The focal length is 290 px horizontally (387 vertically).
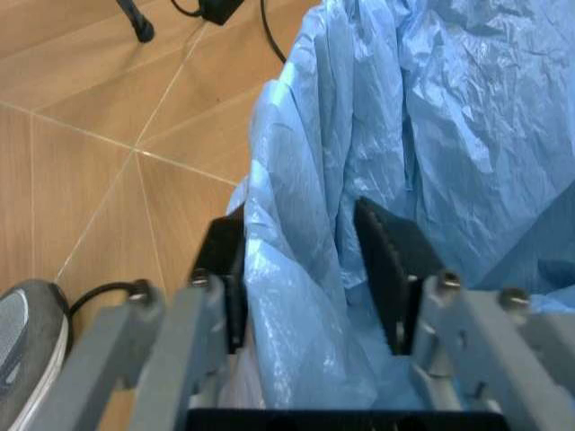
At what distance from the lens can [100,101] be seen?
0.46 metres

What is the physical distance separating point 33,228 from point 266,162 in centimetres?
42.1

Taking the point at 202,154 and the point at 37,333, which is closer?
the point at 37,333

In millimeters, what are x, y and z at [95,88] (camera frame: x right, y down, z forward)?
(-313, -161, 472)

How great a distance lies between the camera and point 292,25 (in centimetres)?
50.8

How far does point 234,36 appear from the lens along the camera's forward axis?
503mm

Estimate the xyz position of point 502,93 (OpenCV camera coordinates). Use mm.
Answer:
(111, -48, 148)

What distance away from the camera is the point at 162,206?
379 mm

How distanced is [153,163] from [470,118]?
1.255 feet

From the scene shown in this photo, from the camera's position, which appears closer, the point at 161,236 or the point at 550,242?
the point at 550,242

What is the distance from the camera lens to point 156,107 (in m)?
0.45

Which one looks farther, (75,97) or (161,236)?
(75,97)

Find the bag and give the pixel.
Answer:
(431,117)

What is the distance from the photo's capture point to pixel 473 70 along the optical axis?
0.15m

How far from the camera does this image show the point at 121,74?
0.48 m

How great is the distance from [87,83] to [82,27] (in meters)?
0.13

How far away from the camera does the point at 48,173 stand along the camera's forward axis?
41.1 centimetres

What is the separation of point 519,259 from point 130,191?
0.41m
